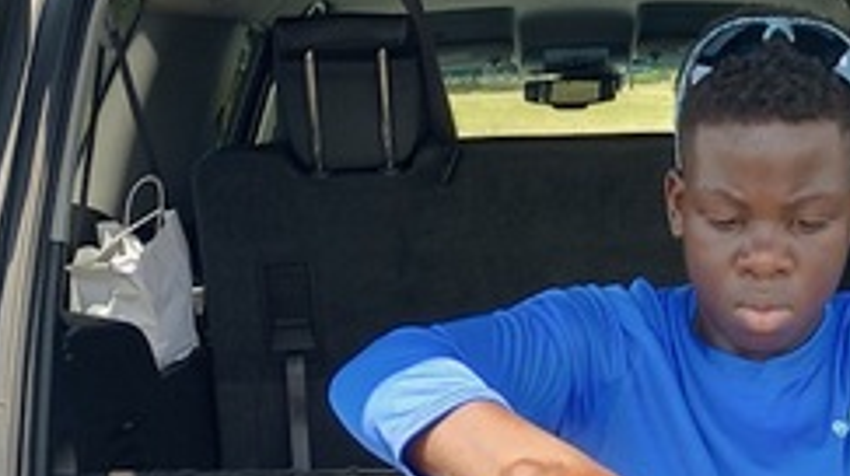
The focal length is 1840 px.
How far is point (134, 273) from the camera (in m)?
3.400
